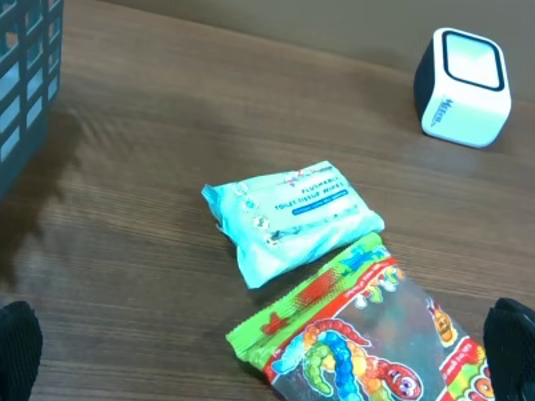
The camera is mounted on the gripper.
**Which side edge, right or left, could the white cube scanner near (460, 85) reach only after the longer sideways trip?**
left

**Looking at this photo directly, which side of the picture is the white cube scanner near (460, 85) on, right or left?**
right

